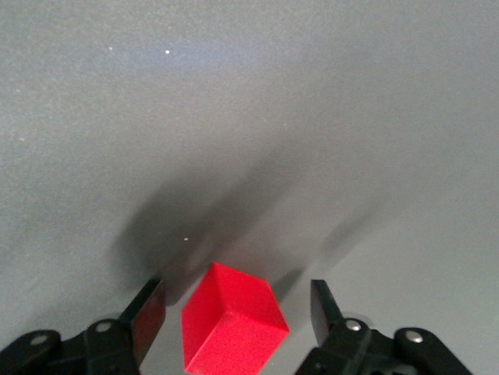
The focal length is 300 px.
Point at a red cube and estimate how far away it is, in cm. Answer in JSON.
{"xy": [235, 327], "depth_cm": 12.1}
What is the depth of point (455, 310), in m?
0.227
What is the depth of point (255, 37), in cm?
12.0
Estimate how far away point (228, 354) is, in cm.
12.4
